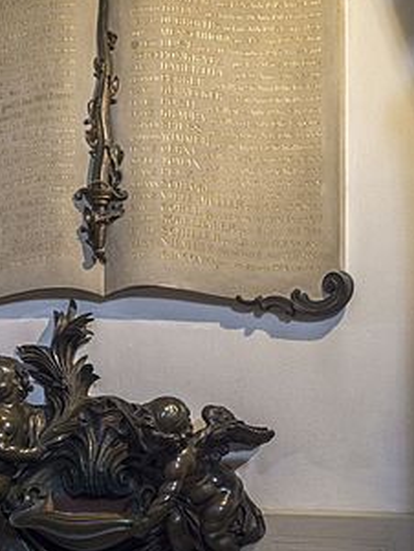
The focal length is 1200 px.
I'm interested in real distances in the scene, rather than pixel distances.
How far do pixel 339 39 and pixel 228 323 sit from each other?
2.85ft

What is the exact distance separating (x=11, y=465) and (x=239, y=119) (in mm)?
1168

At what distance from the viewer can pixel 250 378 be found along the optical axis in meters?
3.47

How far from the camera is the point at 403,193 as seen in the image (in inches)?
135

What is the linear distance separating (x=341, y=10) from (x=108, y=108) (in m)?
0.72

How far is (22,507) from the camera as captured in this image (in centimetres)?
338

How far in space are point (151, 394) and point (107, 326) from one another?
9.2 inches

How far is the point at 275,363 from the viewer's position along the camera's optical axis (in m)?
3.46

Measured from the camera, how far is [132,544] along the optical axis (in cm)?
337

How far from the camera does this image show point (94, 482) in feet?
11.1

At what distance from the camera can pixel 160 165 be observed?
3.44 m

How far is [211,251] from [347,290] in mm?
393

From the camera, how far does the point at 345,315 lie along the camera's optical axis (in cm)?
343

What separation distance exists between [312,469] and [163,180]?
36.1 inches

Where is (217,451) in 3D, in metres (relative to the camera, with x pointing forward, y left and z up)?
(3.38, -0.03, -0.49)

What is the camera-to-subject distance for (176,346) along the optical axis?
349cm

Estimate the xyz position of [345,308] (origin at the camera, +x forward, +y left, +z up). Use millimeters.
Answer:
(3434, -388, -92)

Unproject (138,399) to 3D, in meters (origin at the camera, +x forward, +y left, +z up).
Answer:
(3.50, 0.20, -0.36)
